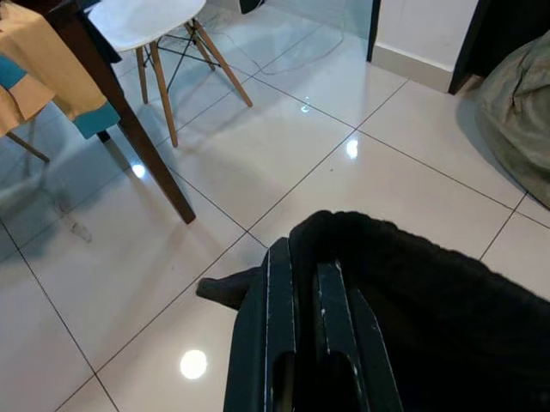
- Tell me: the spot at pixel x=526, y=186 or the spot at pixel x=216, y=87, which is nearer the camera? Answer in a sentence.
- The spot at pixel x=526, y=186 is nearer.
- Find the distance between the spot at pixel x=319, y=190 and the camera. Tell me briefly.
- Looks like 105.4cm.
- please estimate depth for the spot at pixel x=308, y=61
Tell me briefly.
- 139.2cm.
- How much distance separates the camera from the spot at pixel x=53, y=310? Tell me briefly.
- Close to 95.5cm.
